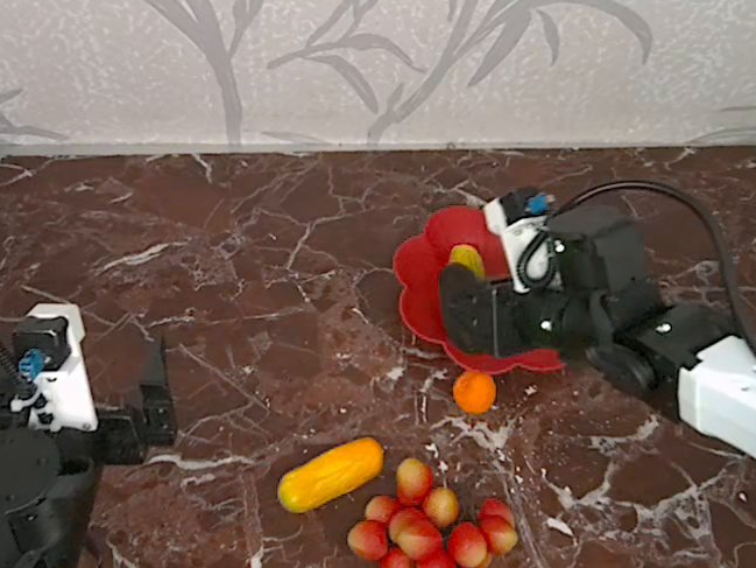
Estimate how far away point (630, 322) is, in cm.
65.9
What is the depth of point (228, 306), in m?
1.074
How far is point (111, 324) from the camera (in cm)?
105.1
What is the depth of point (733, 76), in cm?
119.7
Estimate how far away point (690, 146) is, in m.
1.267
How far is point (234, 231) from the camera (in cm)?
115.2
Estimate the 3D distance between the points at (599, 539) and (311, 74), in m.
0.682
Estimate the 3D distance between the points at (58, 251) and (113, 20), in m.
0.309
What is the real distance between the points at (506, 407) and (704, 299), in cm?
30.5
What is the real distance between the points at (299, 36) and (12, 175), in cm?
45.8
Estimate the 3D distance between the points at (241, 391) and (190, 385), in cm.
6.0
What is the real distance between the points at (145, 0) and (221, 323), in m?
0.419
